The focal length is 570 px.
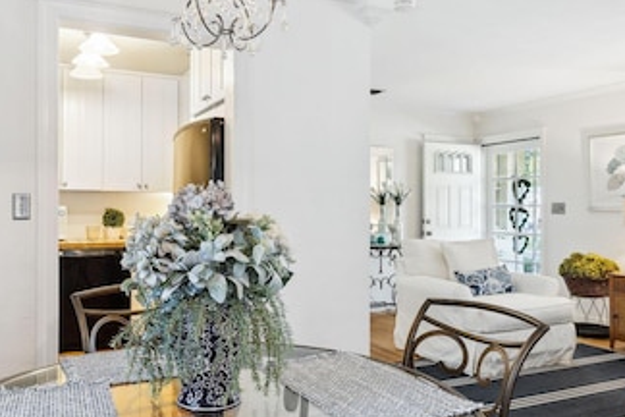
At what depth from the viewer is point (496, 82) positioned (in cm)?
570

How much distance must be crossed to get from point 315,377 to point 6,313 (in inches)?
60.8

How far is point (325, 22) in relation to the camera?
309cm

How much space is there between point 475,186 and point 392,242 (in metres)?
1.46

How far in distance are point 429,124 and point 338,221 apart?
4500 millimetres

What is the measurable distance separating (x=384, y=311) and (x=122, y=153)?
3448 millimetres

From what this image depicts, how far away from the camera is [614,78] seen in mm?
5639

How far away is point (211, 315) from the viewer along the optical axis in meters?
1.19

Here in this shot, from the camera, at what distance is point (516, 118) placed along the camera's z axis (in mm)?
7059

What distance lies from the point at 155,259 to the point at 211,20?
124 centimetres

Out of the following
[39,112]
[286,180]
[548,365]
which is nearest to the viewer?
[39,112]

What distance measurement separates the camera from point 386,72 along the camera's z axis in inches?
207

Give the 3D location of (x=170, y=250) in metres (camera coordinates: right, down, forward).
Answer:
(-0.30, 0.09, 1.17)

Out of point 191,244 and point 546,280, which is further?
point 546,280

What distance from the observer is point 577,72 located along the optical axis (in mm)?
5386

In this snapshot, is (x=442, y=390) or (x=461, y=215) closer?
(x=442, y=390)

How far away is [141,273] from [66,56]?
444cm

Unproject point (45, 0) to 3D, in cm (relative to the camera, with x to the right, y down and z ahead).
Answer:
(-116, -89, 240)

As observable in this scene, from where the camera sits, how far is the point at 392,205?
6.93 meters

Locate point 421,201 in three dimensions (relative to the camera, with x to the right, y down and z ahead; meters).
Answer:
(1.31, -0.08, 7.15)

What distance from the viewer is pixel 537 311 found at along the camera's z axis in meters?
4.28

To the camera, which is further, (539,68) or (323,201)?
(539,68)

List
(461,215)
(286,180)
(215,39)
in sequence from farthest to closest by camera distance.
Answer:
(461,215) → (286,180) → (215,39)
